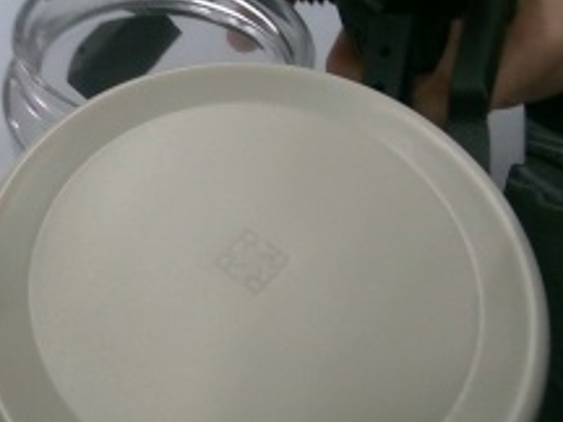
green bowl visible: No
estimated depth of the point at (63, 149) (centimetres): 8
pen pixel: Not in this picture
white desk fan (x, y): Not in frame
